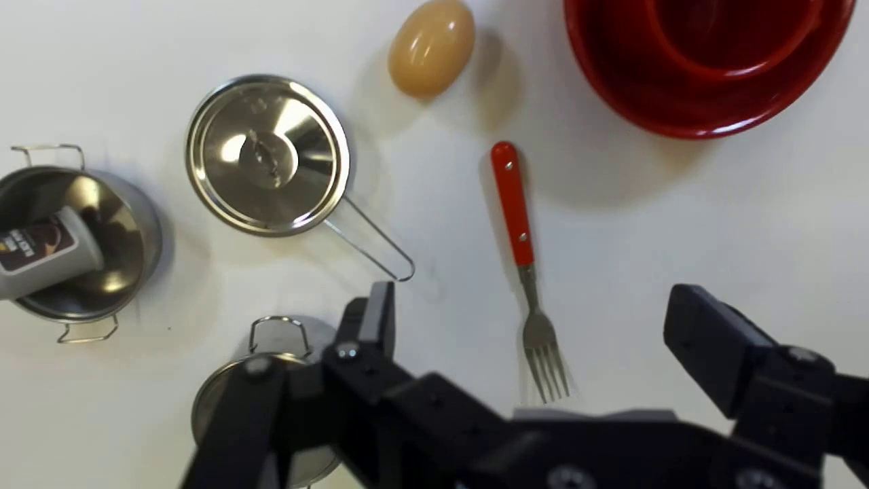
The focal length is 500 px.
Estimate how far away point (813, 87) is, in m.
0.33
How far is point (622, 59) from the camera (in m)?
0.28
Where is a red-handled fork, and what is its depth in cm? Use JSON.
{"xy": [515, 211], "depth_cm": 33.4}
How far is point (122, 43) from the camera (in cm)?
31.1
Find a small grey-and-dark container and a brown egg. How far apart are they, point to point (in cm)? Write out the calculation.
Small grey-and-dark container: pixel (51, 252), depth ≈ 29.1 cm
Brown egg: pixel (433, 47), depth ≈ 27.9 cm
Gap in the image plane ≈ 25.1 cm
Depth gap = 29.1 − 27.9 = 1.2 cm
Straight-line distance = √(gap in the image plane² + depth gap²) = √(25.1² + 1.2²) = 25.1 cm
